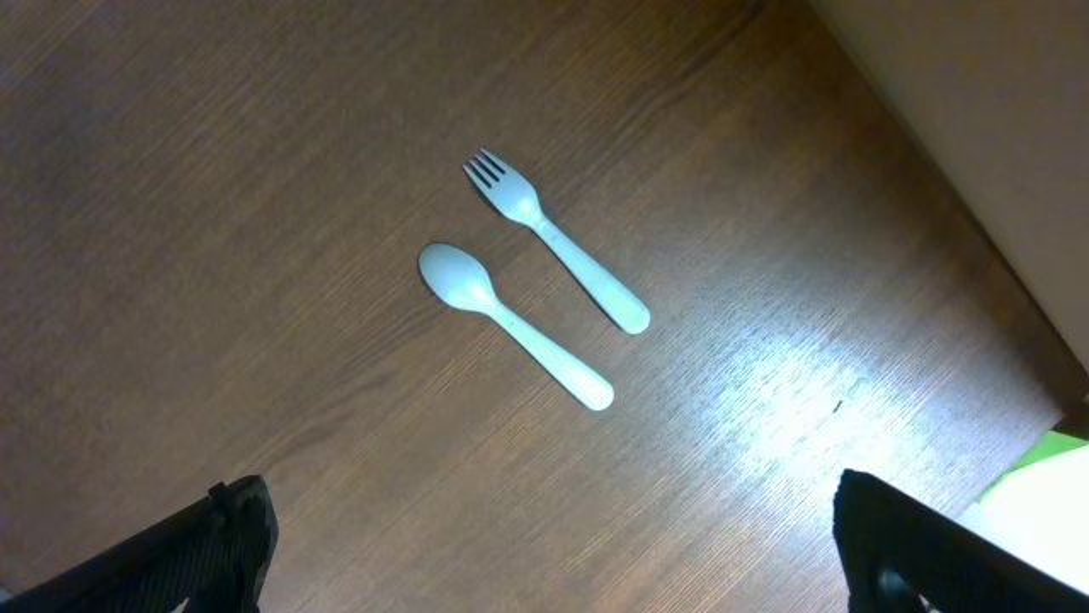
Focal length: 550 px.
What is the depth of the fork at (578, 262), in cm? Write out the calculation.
Actual size ≈ 16.1 cm
Edge pixels: (474, 157), (646, 330)
Size in the image = √((646 − 474)² + (330 − 157)²) = 244 px
Distance from the camera = focal length × actual size ÷ size in the image = 550 × 16.1 ÷ 244 = 36.3 cm
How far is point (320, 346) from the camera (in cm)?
35.6
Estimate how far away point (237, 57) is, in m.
0.33
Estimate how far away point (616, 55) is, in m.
0.36
